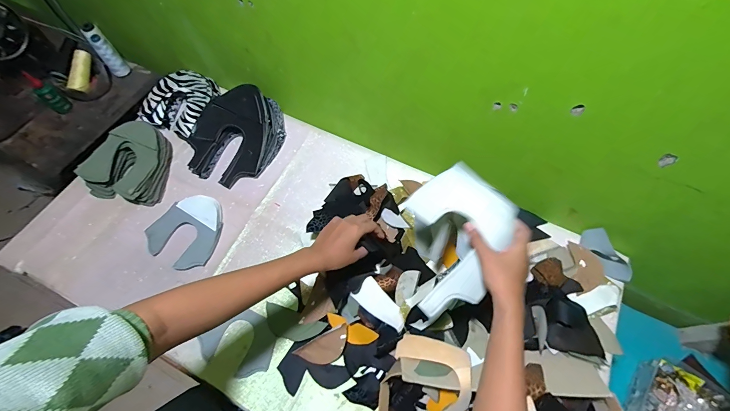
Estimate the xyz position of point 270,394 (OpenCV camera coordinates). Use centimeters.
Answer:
(-17.2, 34.5, 59.9)

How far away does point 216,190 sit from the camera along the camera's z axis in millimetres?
783

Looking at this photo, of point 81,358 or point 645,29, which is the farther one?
point 645,29

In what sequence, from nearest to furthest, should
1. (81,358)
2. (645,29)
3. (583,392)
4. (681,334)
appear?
(81,358)
(645,29)
(583,392)
(681,334)

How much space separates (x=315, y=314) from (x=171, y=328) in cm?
32.0

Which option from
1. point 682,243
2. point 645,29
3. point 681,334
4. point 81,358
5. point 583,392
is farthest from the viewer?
point 681,334

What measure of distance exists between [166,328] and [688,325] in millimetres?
1056

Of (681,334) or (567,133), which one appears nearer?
(567,133)

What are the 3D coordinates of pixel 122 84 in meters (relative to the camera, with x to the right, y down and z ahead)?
(-0.722, -0.361, 0.977)

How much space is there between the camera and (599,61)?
0.42 metres

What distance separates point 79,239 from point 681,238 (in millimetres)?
1241

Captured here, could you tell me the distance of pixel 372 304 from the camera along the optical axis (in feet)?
1.97

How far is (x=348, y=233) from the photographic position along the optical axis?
525mm

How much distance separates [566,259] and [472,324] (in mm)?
254

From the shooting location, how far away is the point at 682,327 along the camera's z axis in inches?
30.35

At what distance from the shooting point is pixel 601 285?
0.65 metres

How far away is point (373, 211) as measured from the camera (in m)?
0.70

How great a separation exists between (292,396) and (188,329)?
31.4cm

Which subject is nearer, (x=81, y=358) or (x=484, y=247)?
(x=81, y=358)

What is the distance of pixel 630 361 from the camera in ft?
2.48

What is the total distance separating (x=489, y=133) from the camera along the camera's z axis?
23.97 inches

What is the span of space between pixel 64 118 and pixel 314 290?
0.88 m

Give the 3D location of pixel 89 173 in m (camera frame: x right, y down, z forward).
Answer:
(-0.648, -0.074, 0.772)
